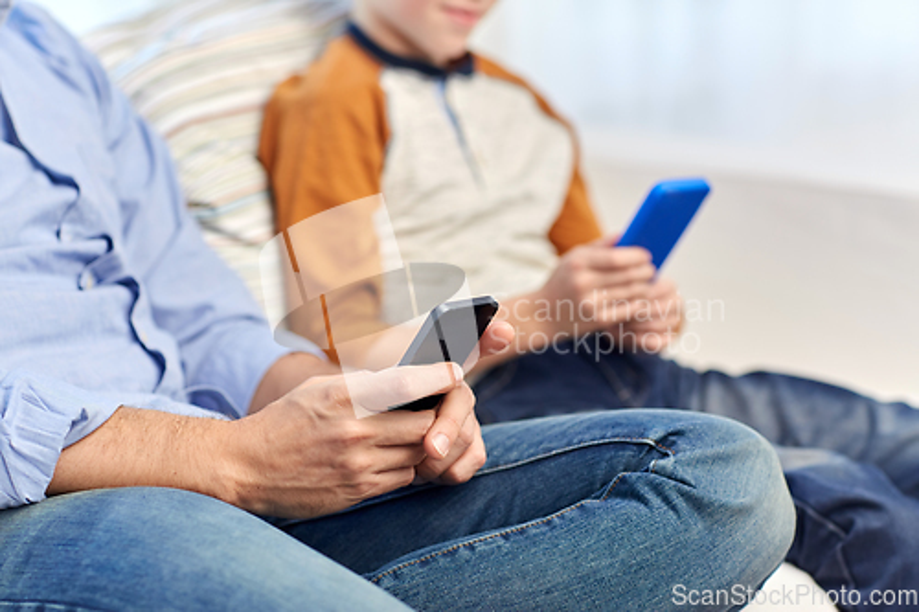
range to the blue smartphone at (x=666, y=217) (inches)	41.7
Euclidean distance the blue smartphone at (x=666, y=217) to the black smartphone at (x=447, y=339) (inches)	14.6
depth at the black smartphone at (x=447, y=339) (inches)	29.8
